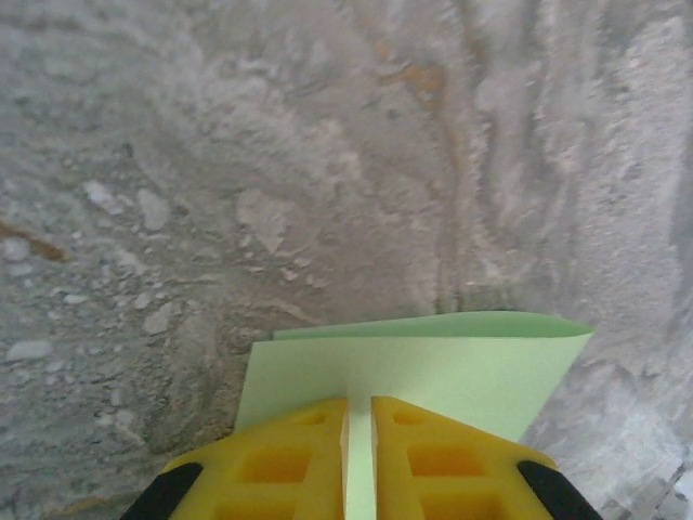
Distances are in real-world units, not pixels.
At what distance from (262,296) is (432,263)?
38 mm

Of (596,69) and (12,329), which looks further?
(596,69)

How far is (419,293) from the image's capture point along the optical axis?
92mm

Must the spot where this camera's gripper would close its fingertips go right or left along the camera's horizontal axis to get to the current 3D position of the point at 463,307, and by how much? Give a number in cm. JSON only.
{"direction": "right", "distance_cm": 2.6}

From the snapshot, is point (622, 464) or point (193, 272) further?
point (622, 464)

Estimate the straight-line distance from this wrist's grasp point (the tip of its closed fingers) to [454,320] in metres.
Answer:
0.032

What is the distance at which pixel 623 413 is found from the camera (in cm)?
24.5

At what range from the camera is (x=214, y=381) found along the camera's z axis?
7.3 cm

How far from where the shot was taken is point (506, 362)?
119mm

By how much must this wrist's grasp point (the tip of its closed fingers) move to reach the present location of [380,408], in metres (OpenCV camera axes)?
(0.004, -0.006, -0.011)

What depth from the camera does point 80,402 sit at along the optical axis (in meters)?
0.061

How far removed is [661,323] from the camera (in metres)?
0.203

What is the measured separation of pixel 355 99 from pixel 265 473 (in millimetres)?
62

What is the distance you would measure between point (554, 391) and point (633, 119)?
0.106 m

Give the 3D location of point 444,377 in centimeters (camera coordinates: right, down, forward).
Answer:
(2.3, 2.9, 10.6)

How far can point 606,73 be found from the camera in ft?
0.304

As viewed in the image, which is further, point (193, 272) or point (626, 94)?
point (626, 94)

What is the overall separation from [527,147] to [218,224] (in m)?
0.066

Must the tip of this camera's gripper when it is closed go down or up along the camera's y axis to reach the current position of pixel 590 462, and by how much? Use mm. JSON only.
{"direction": "down", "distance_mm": 88}

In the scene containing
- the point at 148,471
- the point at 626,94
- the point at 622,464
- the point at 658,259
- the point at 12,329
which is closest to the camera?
the point at 12,329

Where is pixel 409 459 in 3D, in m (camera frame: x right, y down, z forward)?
(0.009, 0.031, 0.066)

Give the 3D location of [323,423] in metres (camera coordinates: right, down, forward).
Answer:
(-0.005, 0.029, 0.076)

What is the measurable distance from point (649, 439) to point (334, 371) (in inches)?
14.19

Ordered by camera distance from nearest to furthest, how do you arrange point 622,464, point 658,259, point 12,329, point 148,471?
1. point 12,329
2. point 148,471
3. point 658,259
4. point 622,464

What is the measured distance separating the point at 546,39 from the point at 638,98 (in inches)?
1.69

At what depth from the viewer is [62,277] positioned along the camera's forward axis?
0.052 m

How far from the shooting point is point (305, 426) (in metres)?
0.075
